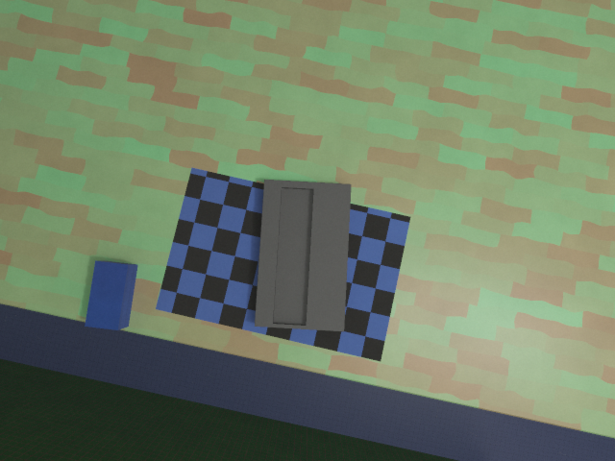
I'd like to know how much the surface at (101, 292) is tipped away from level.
0 deg

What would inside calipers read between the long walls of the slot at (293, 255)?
5 centimetres

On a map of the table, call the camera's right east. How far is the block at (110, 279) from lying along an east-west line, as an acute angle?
83 deg

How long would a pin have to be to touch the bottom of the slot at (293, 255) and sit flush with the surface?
1 centimetre

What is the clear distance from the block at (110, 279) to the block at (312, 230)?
18 centimetres

